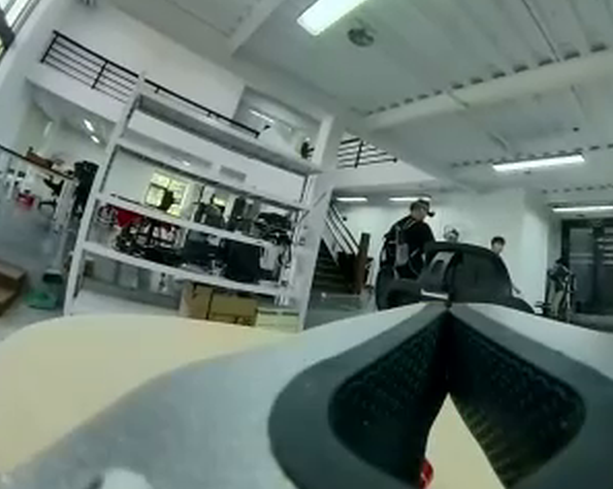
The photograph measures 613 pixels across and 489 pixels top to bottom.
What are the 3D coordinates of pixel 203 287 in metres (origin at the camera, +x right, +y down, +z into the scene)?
(-0.832, 0.359, 2.757)

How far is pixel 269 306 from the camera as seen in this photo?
10.461ft

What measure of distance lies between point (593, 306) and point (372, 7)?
6.483 m

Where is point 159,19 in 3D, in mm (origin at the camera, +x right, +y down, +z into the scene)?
(-1622, -2003, 2687)

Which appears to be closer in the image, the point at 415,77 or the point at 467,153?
the point at 415,77

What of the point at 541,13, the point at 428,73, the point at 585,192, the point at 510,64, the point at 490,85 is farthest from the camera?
the point at 585,192

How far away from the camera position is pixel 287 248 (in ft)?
9.905

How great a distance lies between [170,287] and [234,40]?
8.991 ft

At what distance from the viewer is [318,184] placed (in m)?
3.441

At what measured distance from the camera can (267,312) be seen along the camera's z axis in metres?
3.024

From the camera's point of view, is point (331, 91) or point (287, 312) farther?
point (331, 91)

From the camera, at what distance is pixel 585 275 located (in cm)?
461.5

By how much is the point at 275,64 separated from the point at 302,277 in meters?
2.295

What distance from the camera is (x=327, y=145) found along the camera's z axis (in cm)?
361.1

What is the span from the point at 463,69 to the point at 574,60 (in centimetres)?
102.9

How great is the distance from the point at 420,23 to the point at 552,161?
7.711ft

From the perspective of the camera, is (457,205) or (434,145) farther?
(457,205)

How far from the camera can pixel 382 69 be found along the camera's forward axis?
272.3 centimetres

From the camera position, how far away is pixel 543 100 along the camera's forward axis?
220.1 cm

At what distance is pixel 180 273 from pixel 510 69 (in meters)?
3.272

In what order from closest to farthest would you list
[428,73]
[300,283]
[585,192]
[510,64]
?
[510,64], [428,73], [300,283], [585,192]

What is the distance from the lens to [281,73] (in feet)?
10.904

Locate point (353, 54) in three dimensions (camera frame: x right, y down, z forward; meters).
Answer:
(0.343, -1.780, 2.629)
